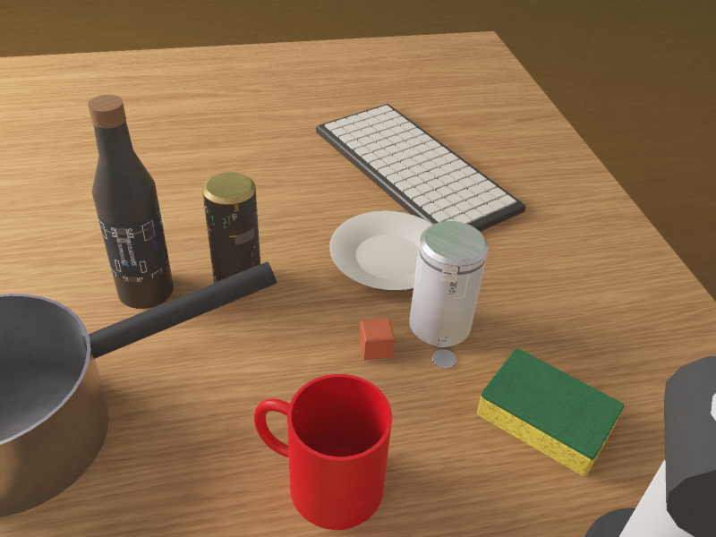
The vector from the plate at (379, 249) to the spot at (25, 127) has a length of 0.560 m.
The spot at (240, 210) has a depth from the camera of 0.711 m.
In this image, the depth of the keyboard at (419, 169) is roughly 0.960 m.
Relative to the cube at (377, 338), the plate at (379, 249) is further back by 0.142 m.
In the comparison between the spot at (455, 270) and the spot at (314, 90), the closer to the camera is the spot at (455, 270).
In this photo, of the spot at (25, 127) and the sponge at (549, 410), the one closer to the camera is the sponge at (549, 410).
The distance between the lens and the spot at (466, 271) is 0.673 m.
